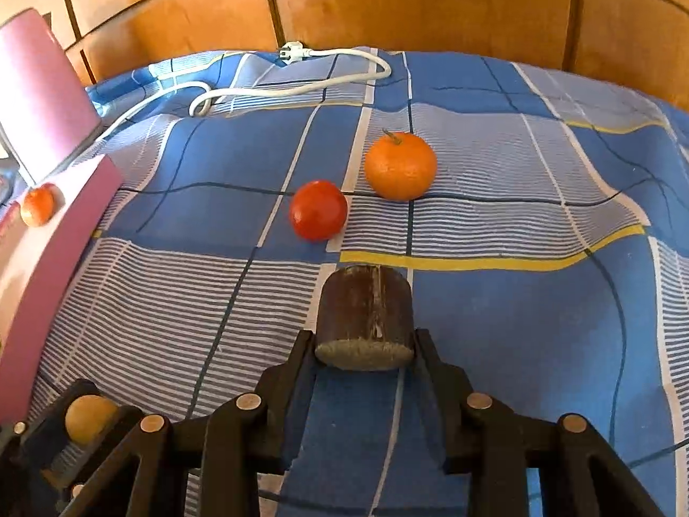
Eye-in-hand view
### Hey, quick question: would the orange at pixel (400, 165) be narrow enough for the gripper if the fingers open to 7.2 centimeters?
a: No b: Yes
b

### Vertically in the image, from the blue checked cloth at pixel (592, 256) to the orange at pixel (400, 165): up or down?
a: down b: up
b

### Without touching the camera, which way should the blue checked cloth at pixel (592, 256) be moved sideways so that it's centred horizontally in the frame?
a: left b: right
a

### what's the camera-frame offset from the blue checked cloth at pixel (592, 256) to the red tomato at pixel (317, 208) (left/right, up/down, forward/back)?
a: right: 13.6 centimeters; down: 2.3 centimeters; forward: 1.9 centimeters b: left: 13.6 centimeters; down: 2.3 centimeters; forward: 1.9 centimeters c: right: 13.6 centimeters; up: 2.3 centimeters; forward: 1.9 centimeters d: left: 13.6 centimeters; up: 2.3 centimeters; forward: 1.9 centimeters
d

### Going by the photo, to move the blue checked cloth at pixel (592, 256) to where the orange at pixel (400, 165) is, would you go right or left?
a: left b: right
a

